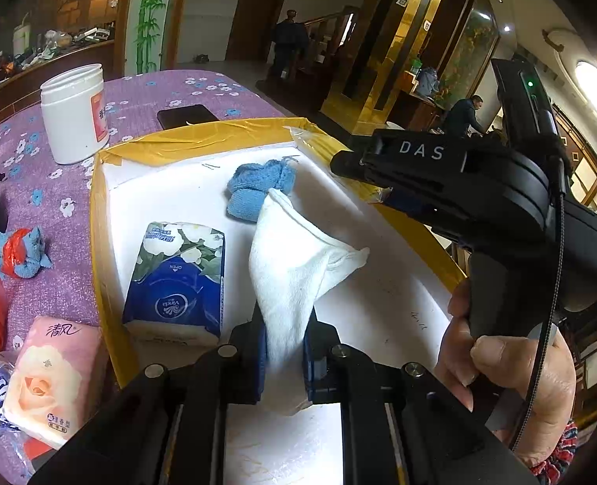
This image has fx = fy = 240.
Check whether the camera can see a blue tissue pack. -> yes
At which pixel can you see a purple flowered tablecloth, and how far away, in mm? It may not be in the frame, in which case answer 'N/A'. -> [147, 98], 320mm
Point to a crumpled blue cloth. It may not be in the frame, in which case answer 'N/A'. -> [255, 189]
